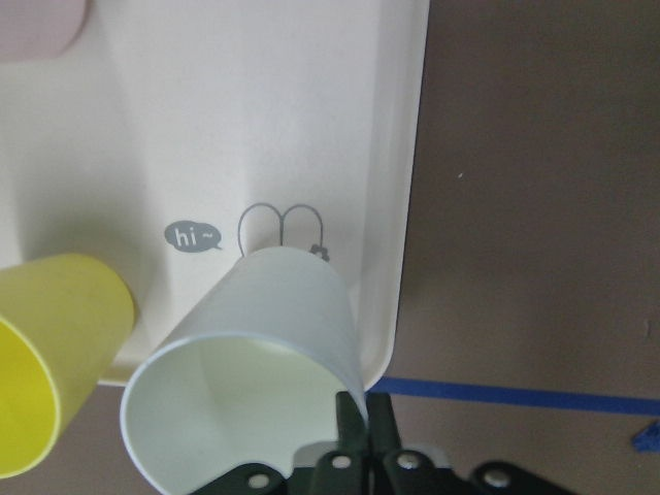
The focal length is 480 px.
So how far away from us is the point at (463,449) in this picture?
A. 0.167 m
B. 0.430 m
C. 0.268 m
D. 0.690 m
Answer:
C
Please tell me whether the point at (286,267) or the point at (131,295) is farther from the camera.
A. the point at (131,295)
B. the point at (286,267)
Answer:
A
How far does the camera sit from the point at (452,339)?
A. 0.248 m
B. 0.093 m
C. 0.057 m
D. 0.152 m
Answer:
A
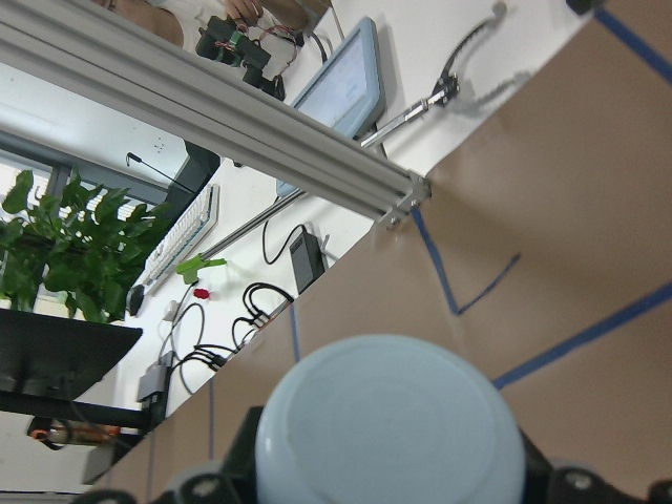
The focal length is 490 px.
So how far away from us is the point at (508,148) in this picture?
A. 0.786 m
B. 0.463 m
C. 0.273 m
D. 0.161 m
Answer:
B
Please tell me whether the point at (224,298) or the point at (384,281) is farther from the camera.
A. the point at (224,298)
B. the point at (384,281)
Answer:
A
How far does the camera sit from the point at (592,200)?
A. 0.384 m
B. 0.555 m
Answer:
A
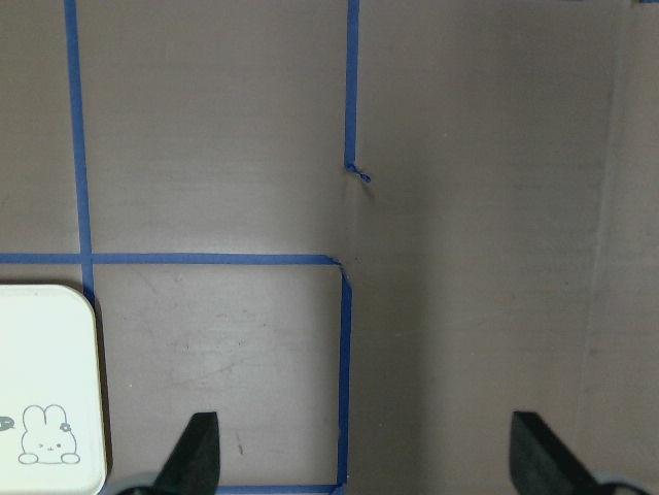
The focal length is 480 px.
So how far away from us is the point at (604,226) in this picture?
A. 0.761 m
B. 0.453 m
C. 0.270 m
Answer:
B
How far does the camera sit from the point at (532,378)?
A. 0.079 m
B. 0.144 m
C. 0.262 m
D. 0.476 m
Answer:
D
